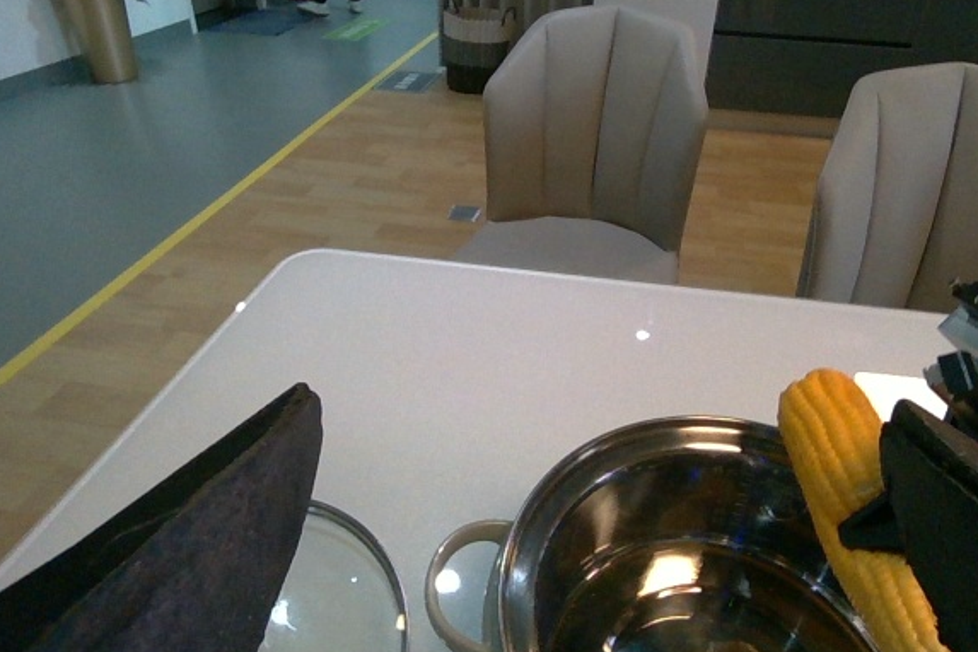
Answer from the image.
Along where the gripper points, the separation between its tips and the pot seen at x=565, y=492 is 17.7 centimeters.
The left-right offset of the corn seen at x=847, y=492 with respect to the end effector is 12.7 centimeters right.
To be level with the corn seen at x=847, y=492, the gripper must still advance 12.9 centimeters.
